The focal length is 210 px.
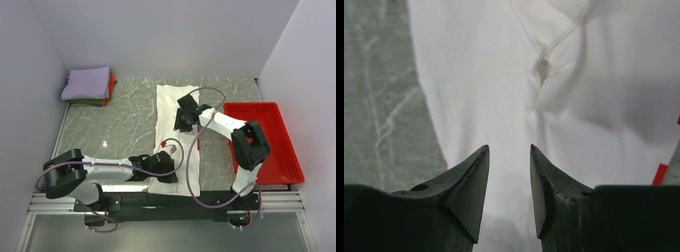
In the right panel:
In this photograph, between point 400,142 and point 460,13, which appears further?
point 400,142

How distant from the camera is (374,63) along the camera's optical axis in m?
0.243

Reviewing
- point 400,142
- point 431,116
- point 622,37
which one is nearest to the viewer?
point 622,37

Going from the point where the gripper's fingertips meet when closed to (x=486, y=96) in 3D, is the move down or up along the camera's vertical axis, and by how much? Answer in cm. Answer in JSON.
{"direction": "up", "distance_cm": 4.7}

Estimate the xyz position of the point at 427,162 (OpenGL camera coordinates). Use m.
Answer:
(-0.124, -0.053, -0.288)

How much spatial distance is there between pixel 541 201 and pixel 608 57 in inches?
4.90

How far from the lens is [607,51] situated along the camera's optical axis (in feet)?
0.504

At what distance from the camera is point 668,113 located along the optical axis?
15.6 centimetres

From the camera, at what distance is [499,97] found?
0.201 m

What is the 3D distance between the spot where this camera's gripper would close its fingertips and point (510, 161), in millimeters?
86

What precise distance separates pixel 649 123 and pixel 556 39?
10.0 centimetres

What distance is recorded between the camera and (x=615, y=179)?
19.5 centimetres

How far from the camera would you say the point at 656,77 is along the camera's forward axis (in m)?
0.149

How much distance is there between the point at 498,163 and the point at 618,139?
0.130 metres

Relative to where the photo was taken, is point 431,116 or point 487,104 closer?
point 487,104

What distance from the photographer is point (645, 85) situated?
0.504ft

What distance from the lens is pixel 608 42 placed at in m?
0.151

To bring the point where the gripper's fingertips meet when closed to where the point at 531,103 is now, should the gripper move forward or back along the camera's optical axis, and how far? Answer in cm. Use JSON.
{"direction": "forward", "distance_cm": 4.4}

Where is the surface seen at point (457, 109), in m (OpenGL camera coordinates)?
(-0.065, 0.018, -0.226)

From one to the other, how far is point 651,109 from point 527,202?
16.9 cm

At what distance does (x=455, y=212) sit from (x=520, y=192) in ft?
0.605

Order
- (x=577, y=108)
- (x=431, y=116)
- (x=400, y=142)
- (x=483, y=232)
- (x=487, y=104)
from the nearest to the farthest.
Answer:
(x=577, y=108) < (x=487, y=104) < (x=431, y=116) < (x=400, y=142) < (x=483, y=232)

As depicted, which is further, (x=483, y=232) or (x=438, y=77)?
(x=483, y=232)

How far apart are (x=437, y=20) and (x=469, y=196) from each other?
0.562 feet

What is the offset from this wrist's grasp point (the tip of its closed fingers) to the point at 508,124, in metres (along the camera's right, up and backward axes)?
(-0.002, 0.019, -0.062)

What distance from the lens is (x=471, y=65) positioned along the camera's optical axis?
198 mm

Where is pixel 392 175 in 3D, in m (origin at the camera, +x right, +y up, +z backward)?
(-0.205, -0.083, -0.337)
